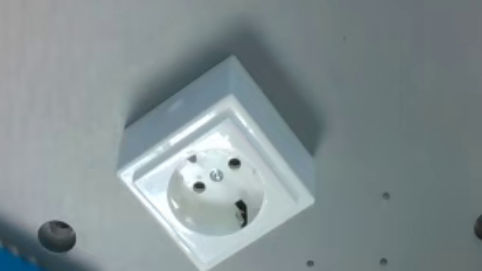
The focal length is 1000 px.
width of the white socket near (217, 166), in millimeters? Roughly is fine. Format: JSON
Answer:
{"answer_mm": 70}
